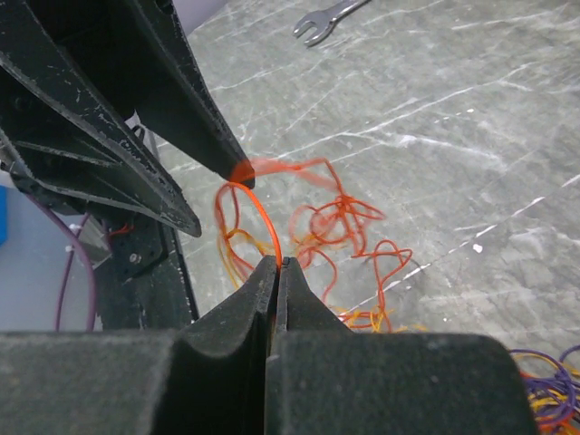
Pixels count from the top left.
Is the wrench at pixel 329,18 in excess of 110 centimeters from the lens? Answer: no
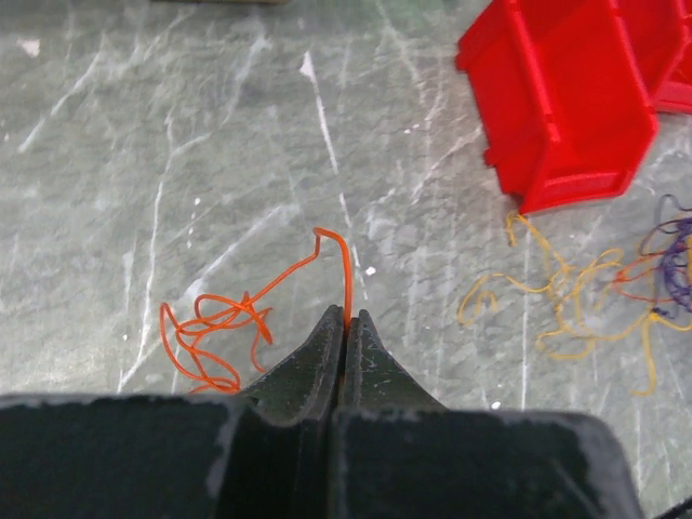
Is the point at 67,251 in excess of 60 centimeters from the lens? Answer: no
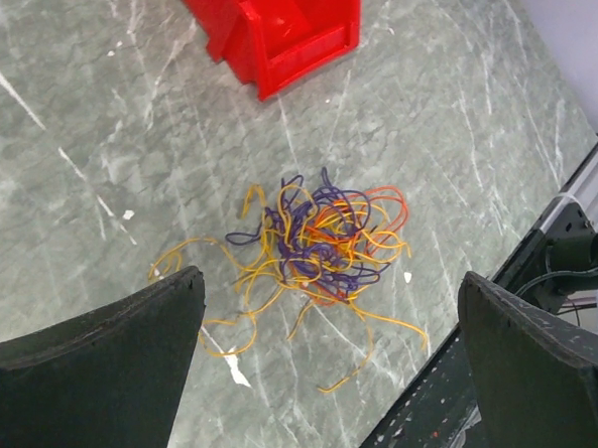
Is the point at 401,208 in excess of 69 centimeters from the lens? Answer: no
